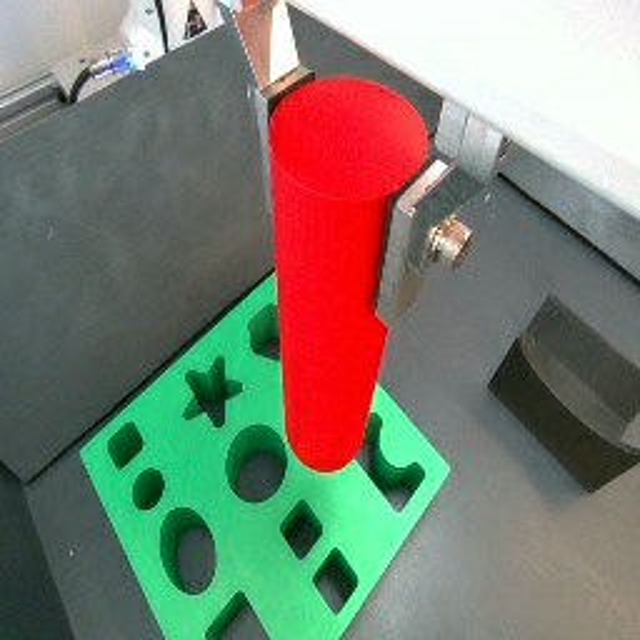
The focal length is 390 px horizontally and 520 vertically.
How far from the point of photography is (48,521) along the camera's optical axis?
35.8 cm

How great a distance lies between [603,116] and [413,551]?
342mm

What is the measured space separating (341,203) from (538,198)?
535 millimetres

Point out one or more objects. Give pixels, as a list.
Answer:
- green block (261, 501)

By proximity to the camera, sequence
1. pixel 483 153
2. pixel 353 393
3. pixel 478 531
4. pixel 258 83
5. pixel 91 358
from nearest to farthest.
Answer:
pixel 483 153 → pixel 258 83 → pixel 353 393 → pixel 478 531 → pixel 91 358

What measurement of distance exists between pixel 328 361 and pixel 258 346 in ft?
0.913

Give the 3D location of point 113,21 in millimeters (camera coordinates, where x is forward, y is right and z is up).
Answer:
(705, -362, 412)

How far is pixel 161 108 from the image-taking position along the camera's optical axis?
1.317 ft

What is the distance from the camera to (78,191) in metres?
0.370

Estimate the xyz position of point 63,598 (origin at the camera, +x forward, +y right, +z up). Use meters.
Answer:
(0.331, -0.213, -0.177)

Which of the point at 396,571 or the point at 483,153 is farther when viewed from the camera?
the point at 396,571

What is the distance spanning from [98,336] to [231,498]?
0.190 metres

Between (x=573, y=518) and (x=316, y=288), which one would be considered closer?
(x=316, y=288)

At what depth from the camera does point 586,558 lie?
34.9 cm

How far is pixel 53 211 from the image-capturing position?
1.185 ft

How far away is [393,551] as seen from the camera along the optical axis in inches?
11.99

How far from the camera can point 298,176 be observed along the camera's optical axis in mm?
114

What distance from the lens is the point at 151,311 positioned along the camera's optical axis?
0.415m
